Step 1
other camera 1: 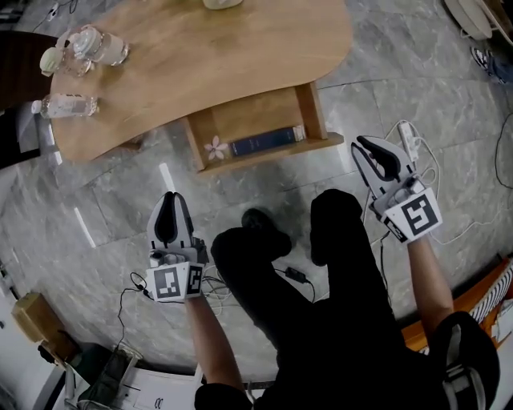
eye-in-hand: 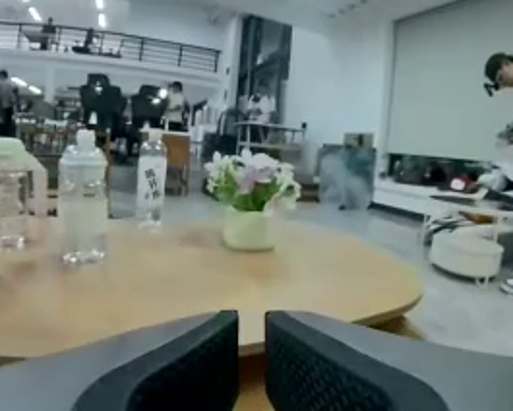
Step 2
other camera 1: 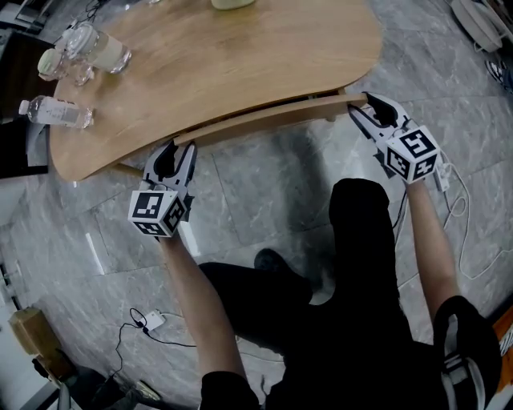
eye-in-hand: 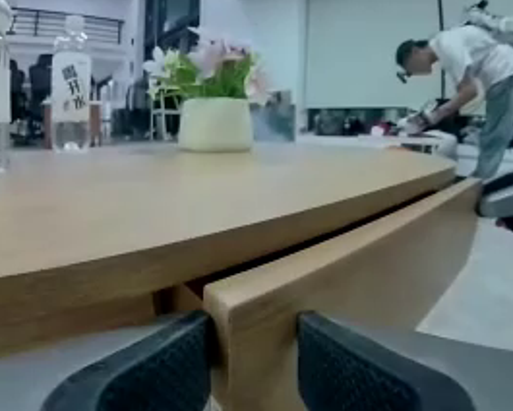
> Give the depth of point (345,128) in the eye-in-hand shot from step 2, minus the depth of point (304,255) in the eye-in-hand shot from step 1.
2876 mm.
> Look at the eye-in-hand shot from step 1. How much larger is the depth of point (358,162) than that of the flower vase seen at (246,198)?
About 2946 mm.
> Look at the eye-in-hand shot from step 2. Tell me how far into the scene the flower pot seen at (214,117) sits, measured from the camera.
About 374 mm.
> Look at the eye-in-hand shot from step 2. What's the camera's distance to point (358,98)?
About 3246 mm.
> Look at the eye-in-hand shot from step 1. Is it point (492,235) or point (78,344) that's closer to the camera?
Point (78,344).
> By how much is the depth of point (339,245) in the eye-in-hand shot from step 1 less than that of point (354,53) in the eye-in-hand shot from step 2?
2483 mm.
